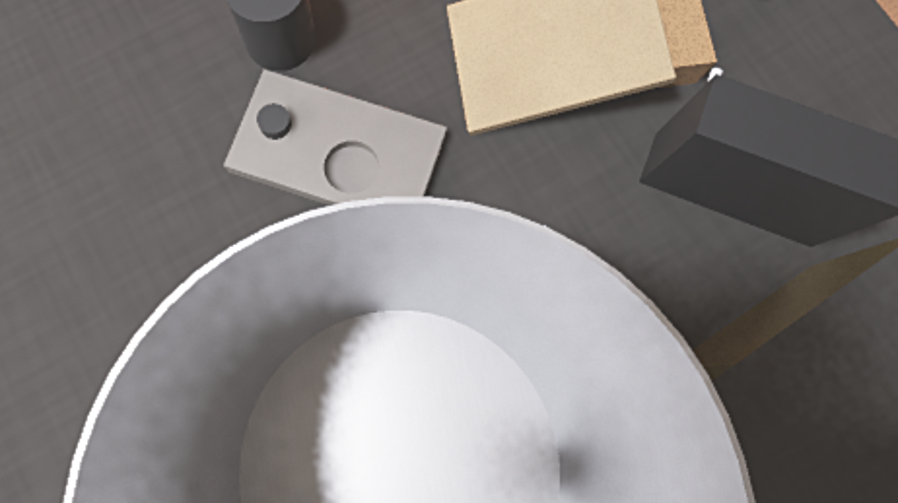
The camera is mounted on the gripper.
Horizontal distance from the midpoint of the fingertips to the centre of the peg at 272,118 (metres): 0.163
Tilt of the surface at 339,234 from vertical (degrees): 1
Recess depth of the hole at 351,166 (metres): 0.007
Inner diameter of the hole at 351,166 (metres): 0.025
